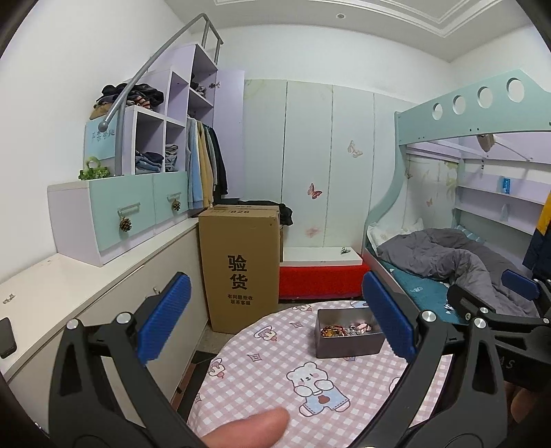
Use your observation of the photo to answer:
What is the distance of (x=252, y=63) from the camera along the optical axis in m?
1.537

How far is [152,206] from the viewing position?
0.836 meters

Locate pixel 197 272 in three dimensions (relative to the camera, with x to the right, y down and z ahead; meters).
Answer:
(-0.451, 0.337, 1.114)

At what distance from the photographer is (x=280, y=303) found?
159.2cm

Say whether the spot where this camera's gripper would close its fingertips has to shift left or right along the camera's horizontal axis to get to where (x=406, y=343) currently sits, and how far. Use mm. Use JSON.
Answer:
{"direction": "right", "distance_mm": 50}

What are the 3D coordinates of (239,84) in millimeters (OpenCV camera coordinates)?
(-310, -1061, 1504)

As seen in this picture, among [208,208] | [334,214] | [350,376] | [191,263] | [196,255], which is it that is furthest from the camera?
[334,214]

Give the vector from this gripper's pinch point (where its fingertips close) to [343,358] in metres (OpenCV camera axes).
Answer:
(0.137, 0.263, 0.215)

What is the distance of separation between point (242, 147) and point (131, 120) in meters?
1.098

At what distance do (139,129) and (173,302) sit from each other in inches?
44.91

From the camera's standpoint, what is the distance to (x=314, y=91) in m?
1.578

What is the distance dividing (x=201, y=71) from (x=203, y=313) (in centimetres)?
183.2

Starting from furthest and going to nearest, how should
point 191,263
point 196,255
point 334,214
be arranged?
point 334,214, point 196,255, point 191,263

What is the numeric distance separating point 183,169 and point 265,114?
858mm

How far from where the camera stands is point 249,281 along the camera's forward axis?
45.87 inches

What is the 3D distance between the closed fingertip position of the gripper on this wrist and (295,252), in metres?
1.617

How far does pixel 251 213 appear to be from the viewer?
1149mm

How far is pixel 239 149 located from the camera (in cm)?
161.7

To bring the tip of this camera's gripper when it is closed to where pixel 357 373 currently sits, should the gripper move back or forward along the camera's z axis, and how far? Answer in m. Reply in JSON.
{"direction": "forward", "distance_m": 0.168}

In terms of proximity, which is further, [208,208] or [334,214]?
[334,214]

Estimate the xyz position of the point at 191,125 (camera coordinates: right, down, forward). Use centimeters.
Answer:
(-52.3, -53.9, 115.4)

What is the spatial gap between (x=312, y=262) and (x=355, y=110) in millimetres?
1324

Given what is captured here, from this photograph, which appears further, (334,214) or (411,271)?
(334,214)

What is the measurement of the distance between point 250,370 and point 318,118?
1747mm

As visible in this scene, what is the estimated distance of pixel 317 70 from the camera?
154.1 cm

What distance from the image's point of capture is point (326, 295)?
1.556m

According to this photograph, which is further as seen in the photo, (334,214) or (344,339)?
(334,214)
